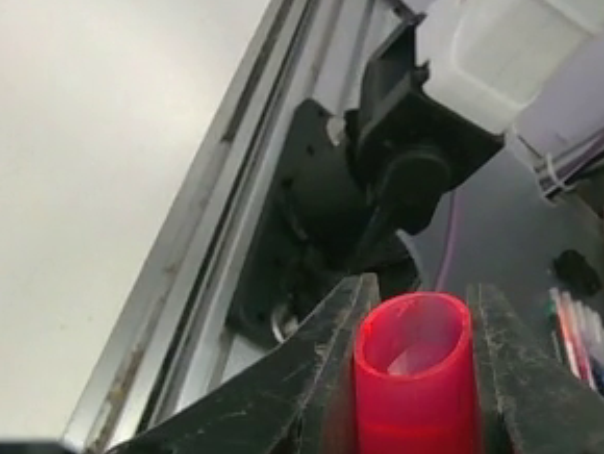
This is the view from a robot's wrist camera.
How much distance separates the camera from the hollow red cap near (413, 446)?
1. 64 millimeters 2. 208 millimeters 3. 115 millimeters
3.
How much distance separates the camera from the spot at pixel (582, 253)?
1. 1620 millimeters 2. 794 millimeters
2.
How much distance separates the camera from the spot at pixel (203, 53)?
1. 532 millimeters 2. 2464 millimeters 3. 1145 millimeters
1.
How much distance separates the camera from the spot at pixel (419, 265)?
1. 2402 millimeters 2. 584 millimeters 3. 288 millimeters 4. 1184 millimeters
2.
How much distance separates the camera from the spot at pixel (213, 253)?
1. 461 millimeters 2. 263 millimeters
1.
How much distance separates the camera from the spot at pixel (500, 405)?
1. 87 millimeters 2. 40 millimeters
1.
